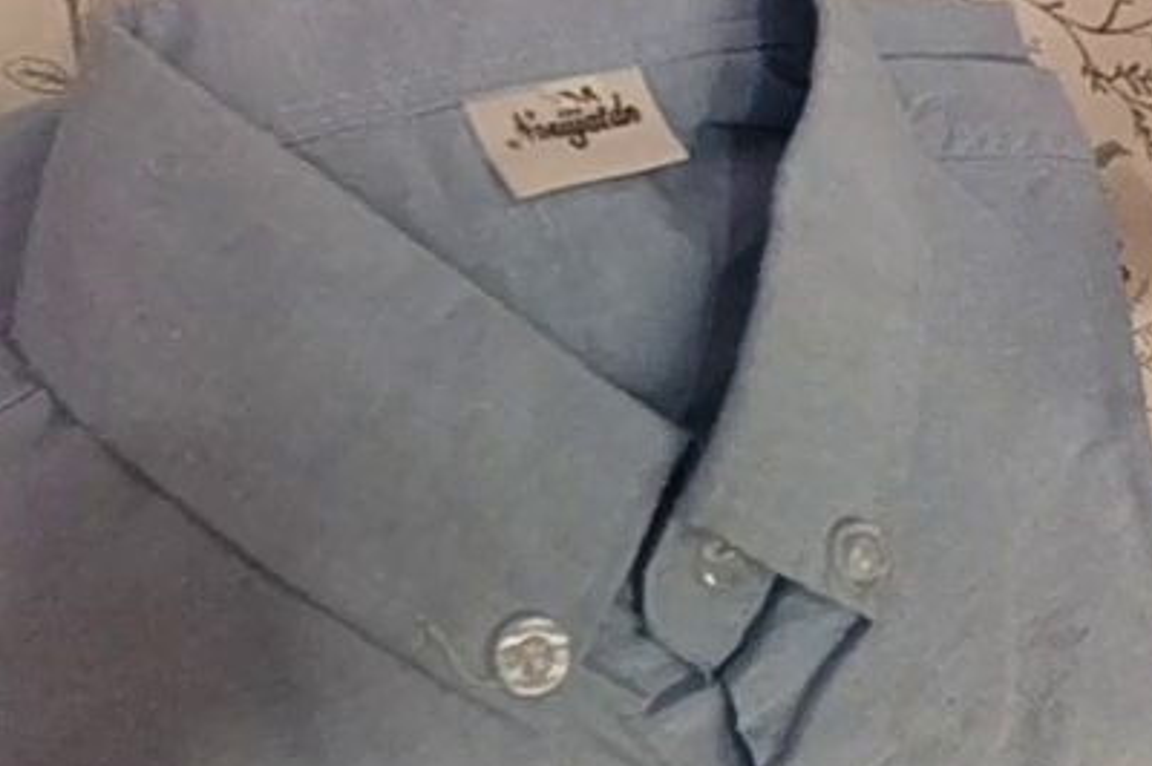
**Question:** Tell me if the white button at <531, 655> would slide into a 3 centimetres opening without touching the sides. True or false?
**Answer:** true

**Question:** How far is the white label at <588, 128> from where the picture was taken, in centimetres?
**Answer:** around 14.8 centimetres

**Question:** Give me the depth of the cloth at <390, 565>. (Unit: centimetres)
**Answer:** around 12.8 centimetres

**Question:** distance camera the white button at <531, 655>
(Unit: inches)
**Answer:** around 5.4 inches

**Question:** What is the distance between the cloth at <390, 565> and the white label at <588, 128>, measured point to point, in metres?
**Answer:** around 0.074 metres

